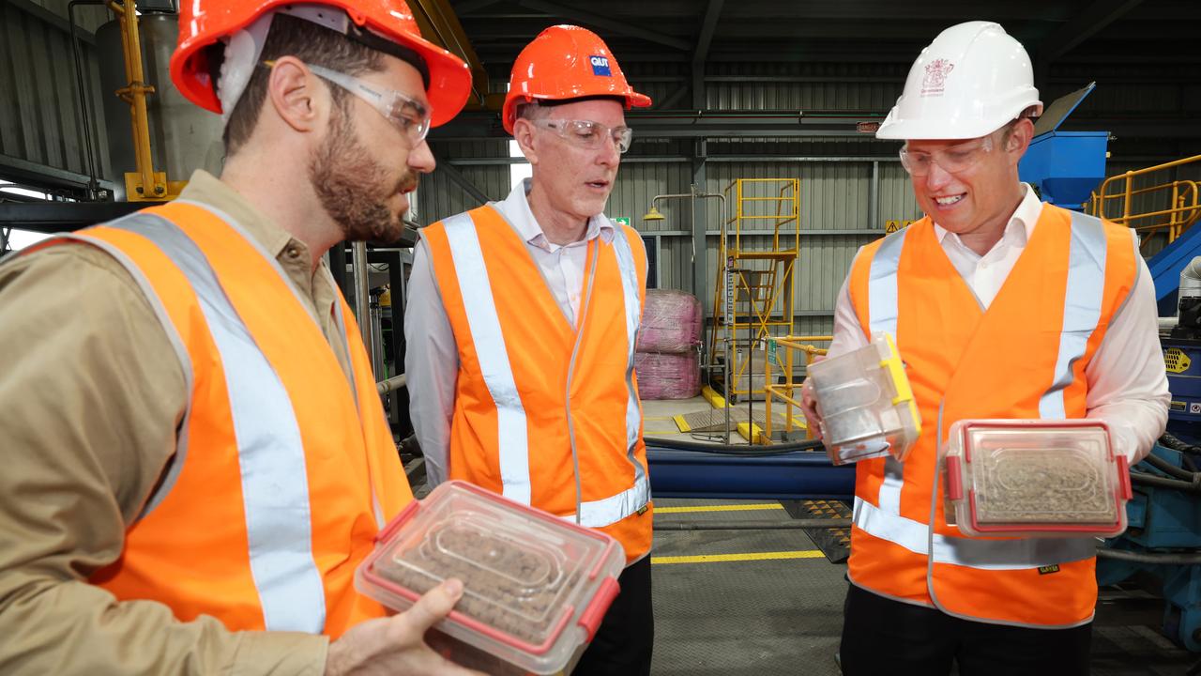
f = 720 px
Give me the direct distance from the plastic container @ (1037, 478) to point (324, 58). Give it in cm. Tell me briefly.
Answer: Roughly 92.1 cm.
Is the plastic container @ (1037, 478) more remote from the camera than the man wearing orange hard hat @ (544, 329)? Answer yes or no.
Answer: No.
What is the depth value of the clear plastic lid @ (497, 576) (cm)? Tell me briefly.
Answer: That's 58.8 cm.
